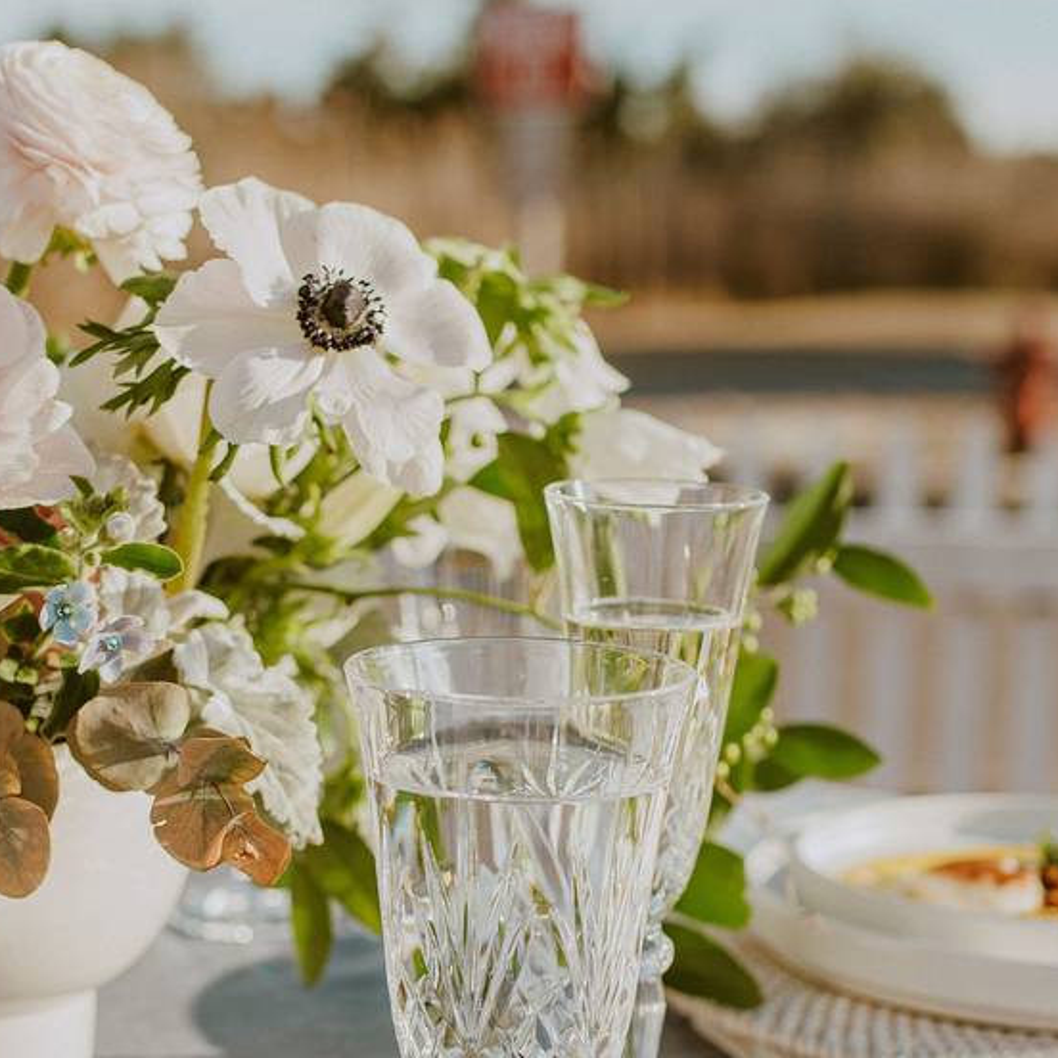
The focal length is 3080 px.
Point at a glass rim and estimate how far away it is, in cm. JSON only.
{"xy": [518, 704], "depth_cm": 71.3}
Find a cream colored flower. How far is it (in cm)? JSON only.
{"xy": [64, 160], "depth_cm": 77.4}
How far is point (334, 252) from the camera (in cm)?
76.2
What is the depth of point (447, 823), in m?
0.727
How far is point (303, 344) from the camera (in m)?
0.752
